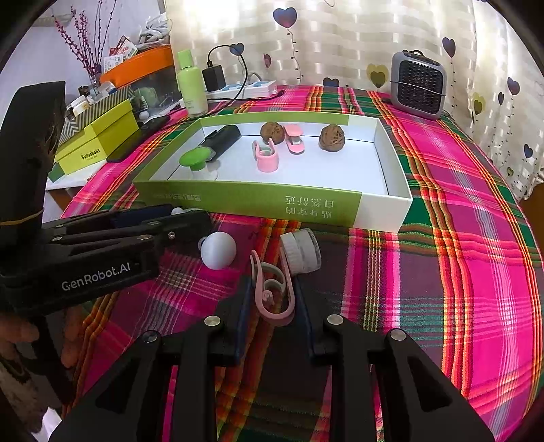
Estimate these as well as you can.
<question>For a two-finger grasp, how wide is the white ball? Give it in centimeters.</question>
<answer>About 2.5 centimetres.</answer>
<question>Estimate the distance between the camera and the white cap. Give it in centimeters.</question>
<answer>About 11.7 centimetres.</answer>
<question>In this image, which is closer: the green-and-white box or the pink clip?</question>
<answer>The pink clip.</answer>
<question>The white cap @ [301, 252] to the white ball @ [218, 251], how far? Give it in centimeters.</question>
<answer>About 5.2 centimetres.</answer>
